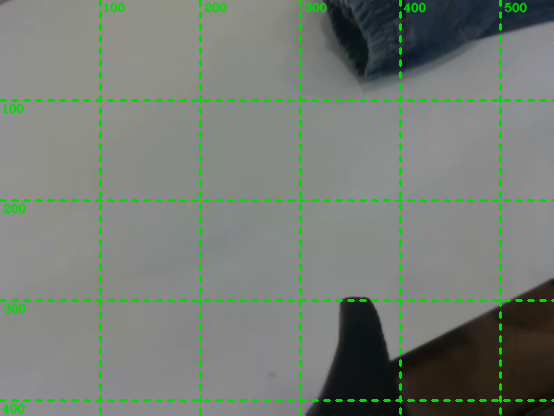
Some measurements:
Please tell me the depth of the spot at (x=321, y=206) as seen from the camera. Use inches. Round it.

roughly 22 inches

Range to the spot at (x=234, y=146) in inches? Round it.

roughly 23 inches

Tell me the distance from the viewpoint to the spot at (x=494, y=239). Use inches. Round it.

roughly 22 inches

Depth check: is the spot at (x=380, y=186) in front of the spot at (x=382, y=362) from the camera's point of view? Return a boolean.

false

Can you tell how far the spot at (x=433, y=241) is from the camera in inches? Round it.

roughly 22 inches

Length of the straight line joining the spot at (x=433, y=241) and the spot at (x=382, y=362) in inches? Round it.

roughly 19 inches

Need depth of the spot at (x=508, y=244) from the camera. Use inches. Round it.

roughly 21 inches

